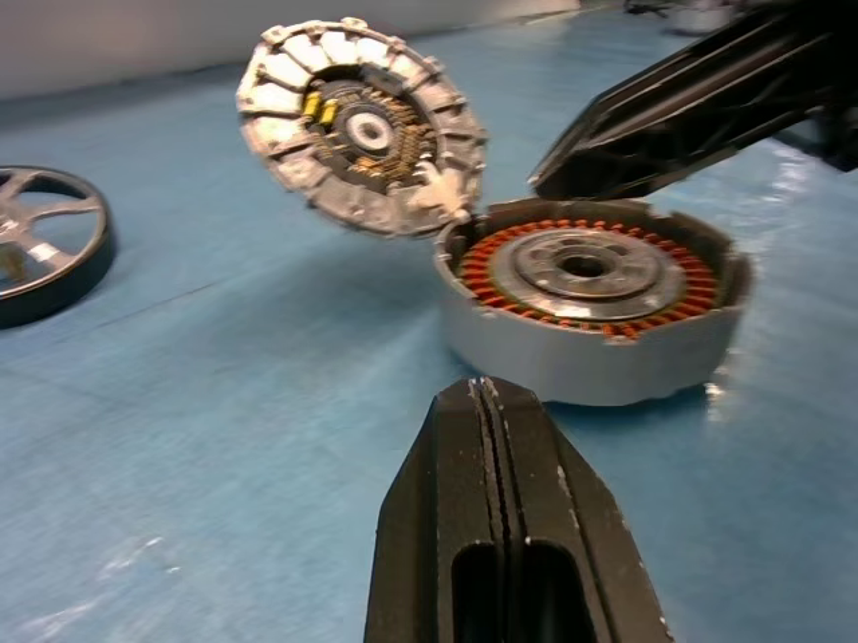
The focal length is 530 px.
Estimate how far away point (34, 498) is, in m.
0.14
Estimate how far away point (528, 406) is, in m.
0.08
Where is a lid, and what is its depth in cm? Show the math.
Location: (358, 123)
Edges: (247, 69), (480, 186)
Span in the image = √((480 − 247)² + (186 − 69)²) = 261 px
True span ≈ 8.9 cm
Distance = focal length × true span ÷ span in the image = 530 × 8.9 ÷ 261 = 18.1 cm
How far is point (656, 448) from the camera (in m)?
0.15
